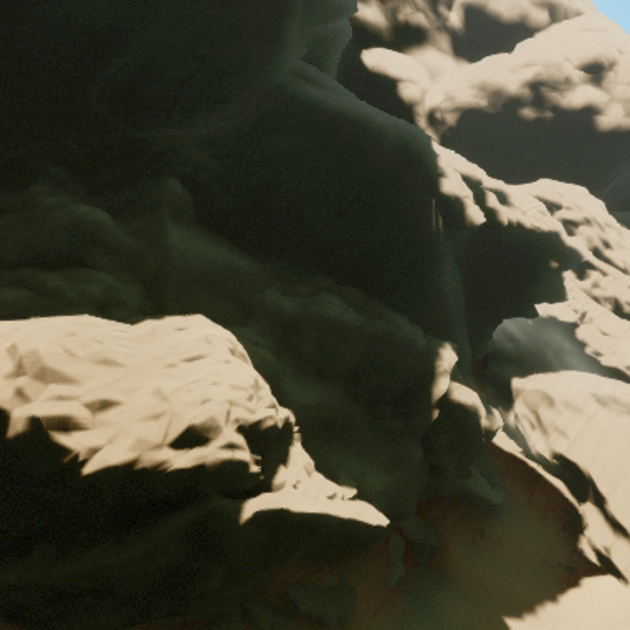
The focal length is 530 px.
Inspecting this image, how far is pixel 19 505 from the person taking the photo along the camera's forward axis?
14.5 m

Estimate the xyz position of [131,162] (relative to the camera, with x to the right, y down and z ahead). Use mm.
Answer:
(-8459, -6917, 27131)

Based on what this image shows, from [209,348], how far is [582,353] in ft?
156

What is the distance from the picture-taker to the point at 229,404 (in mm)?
15447

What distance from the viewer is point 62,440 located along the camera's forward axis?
41.3ft

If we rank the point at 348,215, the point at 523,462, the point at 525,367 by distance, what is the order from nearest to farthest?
the point at 348,215 < the point at 523,462 < the point at 525,367

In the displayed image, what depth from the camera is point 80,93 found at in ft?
79.6

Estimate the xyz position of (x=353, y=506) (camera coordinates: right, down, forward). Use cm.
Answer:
(143, 707, 1858)

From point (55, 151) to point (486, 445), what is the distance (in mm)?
27970

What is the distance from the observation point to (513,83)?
79.4m

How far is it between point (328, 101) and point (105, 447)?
2198 cm

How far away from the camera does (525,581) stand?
32.9 meters

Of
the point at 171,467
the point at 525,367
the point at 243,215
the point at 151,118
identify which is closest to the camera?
the point at 171,467

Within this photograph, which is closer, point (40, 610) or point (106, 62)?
point (40, 610)

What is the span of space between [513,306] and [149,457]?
34.0 meters

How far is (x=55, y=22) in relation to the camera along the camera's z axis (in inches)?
912

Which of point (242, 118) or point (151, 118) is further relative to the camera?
point (242, 118)

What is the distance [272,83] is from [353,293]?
11.2m

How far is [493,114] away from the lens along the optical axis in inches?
3140

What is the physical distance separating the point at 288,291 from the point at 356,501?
11.5 metres

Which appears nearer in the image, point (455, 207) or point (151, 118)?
point (151, 118)

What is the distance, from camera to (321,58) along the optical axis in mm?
41034

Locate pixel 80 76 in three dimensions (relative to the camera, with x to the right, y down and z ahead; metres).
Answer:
(-9.48, -9.55, 24.43)
